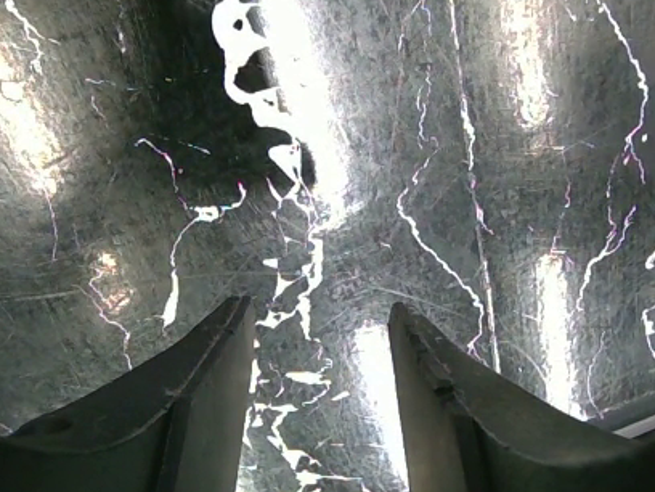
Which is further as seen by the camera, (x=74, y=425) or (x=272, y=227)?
(x=272, y=227)

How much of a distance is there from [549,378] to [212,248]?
0.480ft

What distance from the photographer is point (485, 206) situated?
0.200m

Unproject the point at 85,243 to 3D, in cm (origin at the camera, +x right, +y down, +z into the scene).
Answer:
(-6.7, -0.1, 17.3)

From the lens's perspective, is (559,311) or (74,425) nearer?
(74,425)

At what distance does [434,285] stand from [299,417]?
6.7 cm

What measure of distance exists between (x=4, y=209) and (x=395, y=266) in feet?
0.377

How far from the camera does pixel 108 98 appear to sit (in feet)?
0.513

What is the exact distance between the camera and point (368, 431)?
235 mm

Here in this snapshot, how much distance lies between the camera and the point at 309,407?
0.222m

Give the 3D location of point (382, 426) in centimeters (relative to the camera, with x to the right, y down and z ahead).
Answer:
(2.1, 6.8, 23.6)

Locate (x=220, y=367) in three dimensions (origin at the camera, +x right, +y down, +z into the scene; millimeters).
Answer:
(-17, 20, 103)

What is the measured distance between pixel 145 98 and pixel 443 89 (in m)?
0.082

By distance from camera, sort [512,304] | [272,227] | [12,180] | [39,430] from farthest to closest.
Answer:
[512,304], [272,227], [12,180], [39,430]

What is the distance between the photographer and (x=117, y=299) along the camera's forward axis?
18.3 cm

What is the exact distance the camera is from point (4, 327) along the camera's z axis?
0.586 ft

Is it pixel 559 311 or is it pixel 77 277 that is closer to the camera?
pixel 77 277

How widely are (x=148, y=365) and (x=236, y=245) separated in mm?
87

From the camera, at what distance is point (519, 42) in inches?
6.94

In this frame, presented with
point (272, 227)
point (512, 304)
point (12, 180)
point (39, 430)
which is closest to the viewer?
point (39, 430)

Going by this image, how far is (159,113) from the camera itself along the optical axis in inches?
6.35

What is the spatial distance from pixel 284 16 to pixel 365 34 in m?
0.022

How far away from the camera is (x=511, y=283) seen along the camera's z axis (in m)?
0.218
